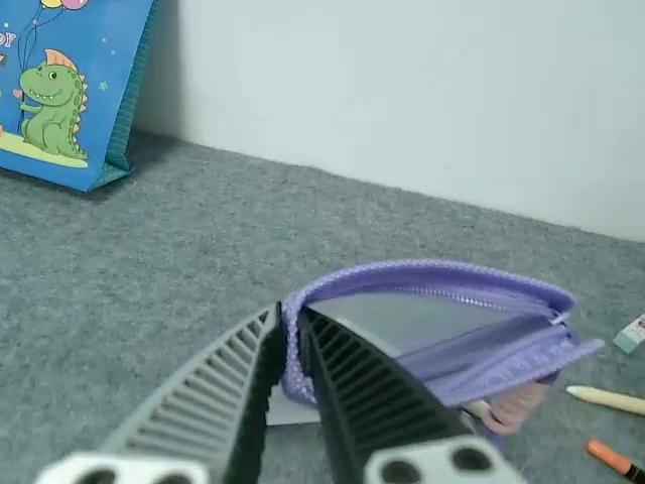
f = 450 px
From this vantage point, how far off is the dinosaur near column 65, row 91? 433 mm
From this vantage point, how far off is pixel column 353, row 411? 88 mm
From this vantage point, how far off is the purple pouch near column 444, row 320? 161 mm
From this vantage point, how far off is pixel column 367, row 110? 495 mm
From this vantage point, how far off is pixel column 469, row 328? 162 mm
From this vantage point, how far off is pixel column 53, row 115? 434 mm
